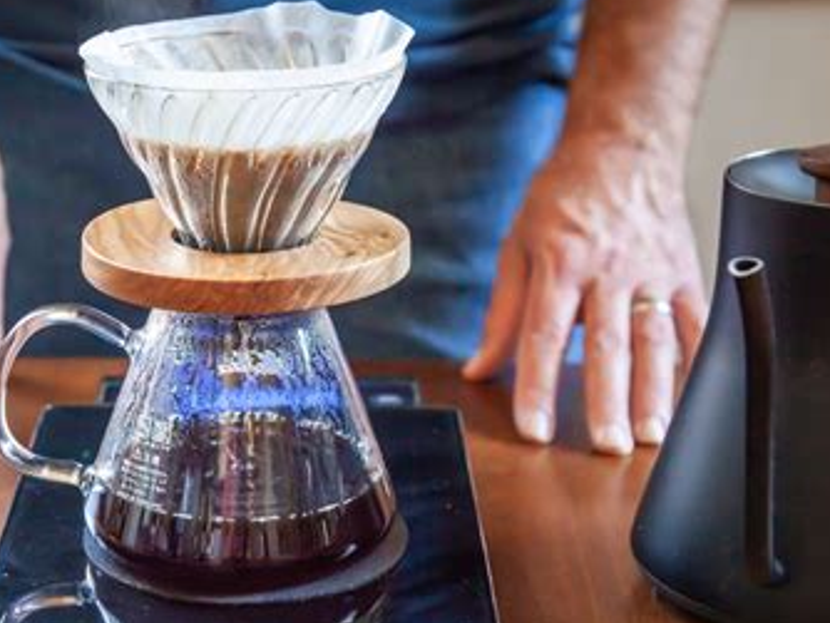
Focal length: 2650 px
The pour over coffee dripper is approximately 13.8 cm in width.
Judging from the image, the white paper coffee filter is about 11.1 cm long.
Along the camera's viewing axis, the wood grain ring at (x=242, y=276) is 92.6 cm out.
